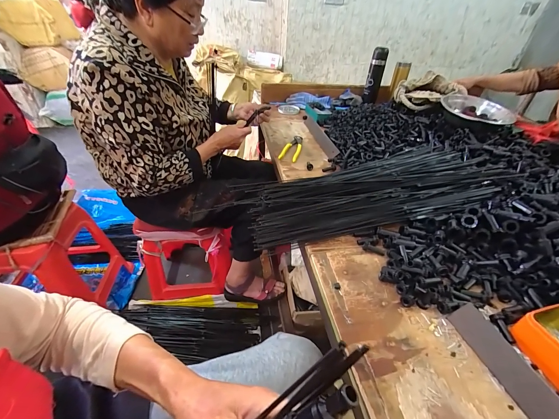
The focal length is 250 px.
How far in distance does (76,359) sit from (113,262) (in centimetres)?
106.9

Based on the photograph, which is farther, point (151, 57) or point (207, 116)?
point (207, 116)

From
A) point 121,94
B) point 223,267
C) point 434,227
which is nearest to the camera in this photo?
point 434,227

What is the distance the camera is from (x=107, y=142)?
604mm

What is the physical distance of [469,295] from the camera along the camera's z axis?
39.8 centimetres

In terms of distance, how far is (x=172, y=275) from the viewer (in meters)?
1.295

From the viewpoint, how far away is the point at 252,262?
3.360ft

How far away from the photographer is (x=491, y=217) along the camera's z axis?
1.563 ft

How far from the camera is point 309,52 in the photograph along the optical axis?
93.94 inches

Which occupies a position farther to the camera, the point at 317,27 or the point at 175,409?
the point at 317,27

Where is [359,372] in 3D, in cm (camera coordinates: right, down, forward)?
(9.9, 20.0, 31.3)

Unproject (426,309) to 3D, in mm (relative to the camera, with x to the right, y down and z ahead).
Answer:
(221, 150, 383)

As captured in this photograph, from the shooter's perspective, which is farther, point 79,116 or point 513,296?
point 79,116

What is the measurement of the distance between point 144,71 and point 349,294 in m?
0.666

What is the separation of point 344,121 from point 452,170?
0.421 metres

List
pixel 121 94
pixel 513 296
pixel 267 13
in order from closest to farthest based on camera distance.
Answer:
pixel 513 296, pixel 121 94, pixel 267 13

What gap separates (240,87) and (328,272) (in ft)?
6.036

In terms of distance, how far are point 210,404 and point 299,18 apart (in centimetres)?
255.6

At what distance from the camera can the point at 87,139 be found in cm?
69.7

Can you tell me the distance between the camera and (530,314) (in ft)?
1.099

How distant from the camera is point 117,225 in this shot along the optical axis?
1508 mm

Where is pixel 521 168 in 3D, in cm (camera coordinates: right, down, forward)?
(58.7, -10.0, 61.7)

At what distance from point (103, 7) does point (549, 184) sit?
1.079 m
